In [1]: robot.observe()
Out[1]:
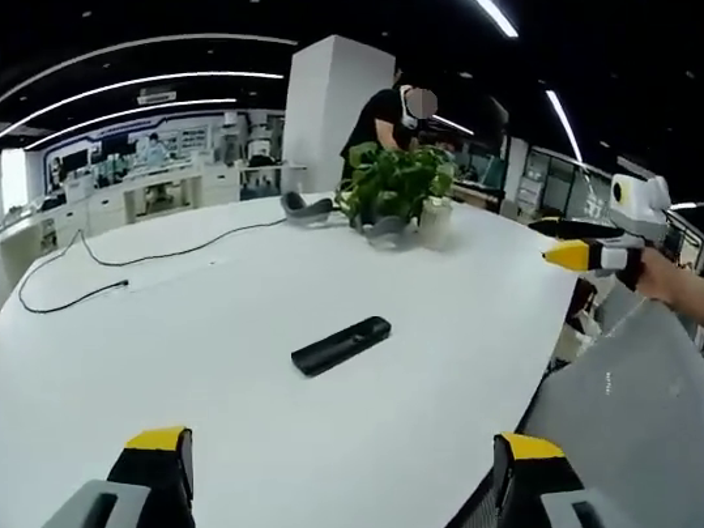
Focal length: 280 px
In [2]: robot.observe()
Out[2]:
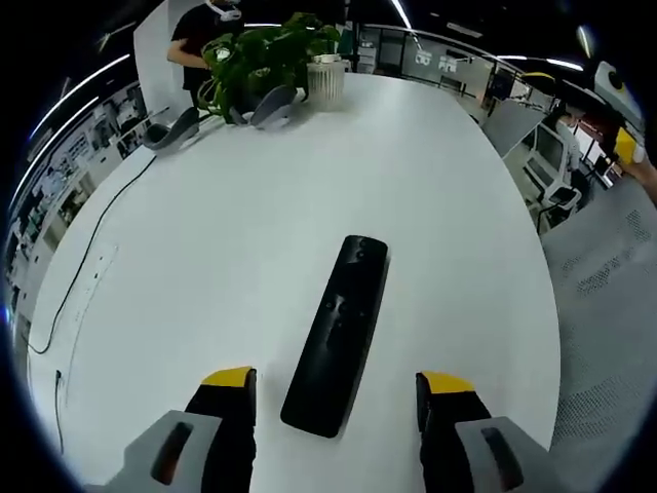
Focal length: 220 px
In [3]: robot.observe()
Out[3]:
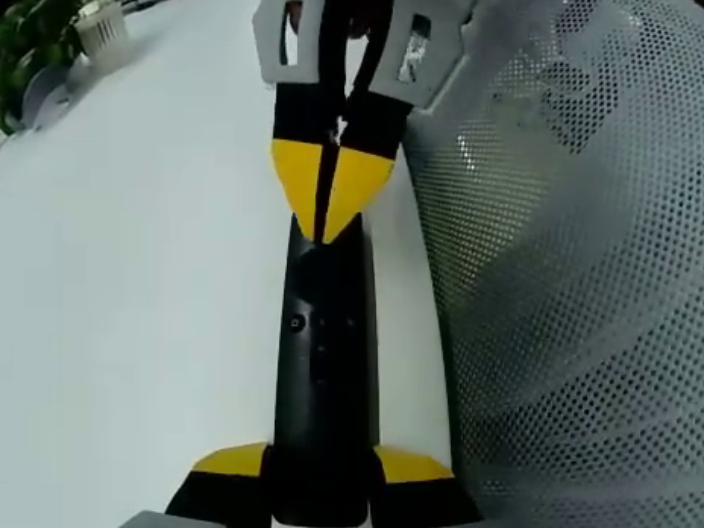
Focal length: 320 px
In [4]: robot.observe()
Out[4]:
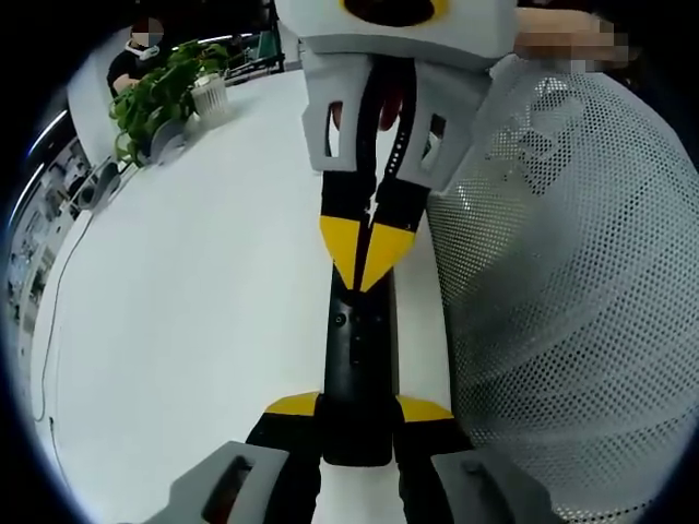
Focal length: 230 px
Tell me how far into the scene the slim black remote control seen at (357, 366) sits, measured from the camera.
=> Roughly 11.9 cm.
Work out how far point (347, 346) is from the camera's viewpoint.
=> It's about 12.4 cm away.
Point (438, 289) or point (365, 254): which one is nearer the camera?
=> The nearer one is point (365, 254).
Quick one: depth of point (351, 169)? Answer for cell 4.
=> 9.5 cm.
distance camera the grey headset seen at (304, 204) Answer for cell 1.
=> The depth is 86.1 cm.
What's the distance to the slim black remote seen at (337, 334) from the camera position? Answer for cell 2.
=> Roughly 13.5 cm.
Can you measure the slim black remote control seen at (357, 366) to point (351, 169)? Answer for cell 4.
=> Around 9.9 cm.
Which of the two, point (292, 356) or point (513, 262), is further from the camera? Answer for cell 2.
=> I'd go with point (513, 262).
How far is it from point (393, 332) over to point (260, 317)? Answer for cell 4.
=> I'd say 9.1 cm.
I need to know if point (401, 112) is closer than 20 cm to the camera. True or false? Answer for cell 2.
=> False
